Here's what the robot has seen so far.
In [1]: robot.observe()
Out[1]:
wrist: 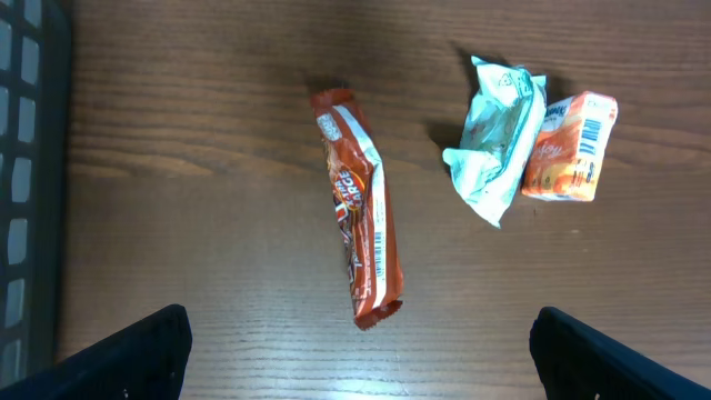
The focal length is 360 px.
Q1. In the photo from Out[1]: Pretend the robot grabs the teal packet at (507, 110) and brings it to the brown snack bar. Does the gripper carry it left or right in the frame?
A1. Left.

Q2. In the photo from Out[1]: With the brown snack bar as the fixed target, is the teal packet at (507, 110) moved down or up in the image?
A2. Down.

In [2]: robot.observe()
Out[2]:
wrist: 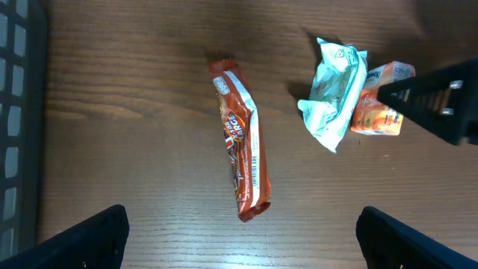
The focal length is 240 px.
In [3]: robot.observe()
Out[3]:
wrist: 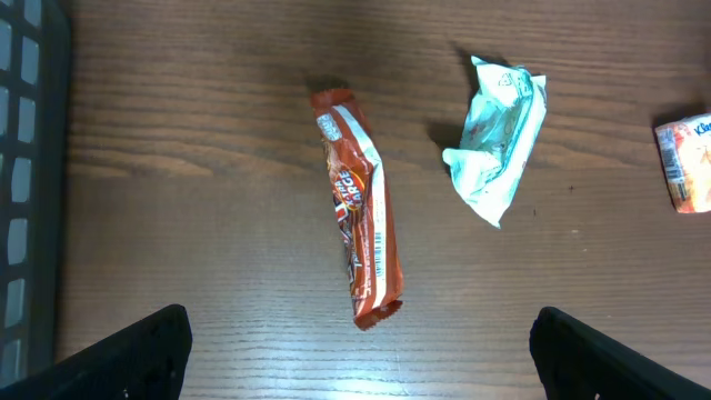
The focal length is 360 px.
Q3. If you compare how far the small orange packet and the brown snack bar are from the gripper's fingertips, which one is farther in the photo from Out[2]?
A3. The small orange packet.

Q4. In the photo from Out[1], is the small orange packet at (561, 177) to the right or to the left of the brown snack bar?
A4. Right.

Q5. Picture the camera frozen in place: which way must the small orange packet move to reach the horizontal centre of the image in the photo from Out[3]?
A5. Left.

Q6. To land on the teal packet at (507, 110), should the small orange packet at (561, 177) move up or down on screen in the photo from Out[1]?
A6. Up.

